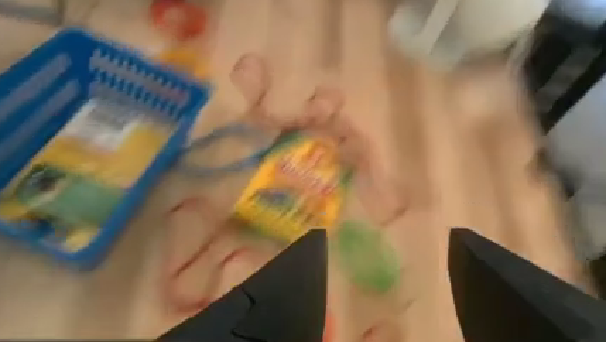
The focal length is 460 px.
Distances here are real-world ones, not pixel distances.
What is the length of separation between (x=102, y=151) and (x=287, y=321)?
1.007ft

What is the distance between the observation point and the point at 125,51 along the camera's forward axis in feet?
1.127

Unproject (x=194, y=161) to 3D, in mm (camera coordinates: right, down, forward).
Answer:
(-84, -7, 369)

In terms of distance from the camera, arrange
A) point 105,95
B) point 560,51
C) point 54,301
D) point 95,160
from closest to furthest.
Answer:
1. point 54,301
2. point 95,160
3. point 105,95
4. point 560,51

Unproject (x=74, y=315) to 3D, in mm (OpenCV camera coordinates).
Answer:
(-134, 85, 284)

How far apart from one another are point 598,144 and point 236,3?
203.1cm

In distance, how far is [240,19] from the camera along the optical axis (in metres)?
0.491

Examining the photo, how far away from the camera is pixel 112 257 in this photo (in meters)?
0.310

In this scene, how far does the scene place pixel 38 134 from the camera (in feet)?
1.108

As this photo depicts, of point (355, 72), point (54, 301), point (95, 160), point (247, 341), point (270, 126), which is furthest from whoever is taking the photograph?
point (355, 72)

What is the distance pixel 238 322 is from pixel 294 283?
1.5cm

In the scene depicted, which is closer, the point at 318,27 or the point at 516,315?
the point at 516,315

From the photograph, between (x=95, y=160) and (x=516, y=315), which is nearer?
(x=516, y=315)

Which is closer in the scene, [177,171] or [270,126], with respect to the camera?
[177,171]

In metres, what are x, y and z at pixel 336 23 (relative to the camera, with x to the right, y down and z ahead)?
(0.041, -0.173, 0.532)

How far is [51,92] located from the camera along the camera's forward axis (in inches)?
13.40

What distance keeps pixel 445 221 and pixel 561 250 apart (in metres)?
0.122

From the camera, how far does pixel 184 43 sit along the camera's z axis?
17.61 inches

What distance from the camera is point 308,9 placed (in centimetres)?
53.3

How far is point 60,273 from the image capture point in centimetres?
29.7

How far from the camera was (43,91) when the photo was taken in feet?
1.094

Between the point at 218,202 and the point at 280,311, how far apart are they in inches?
11.45

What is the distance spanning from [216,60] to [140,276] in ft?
0.730
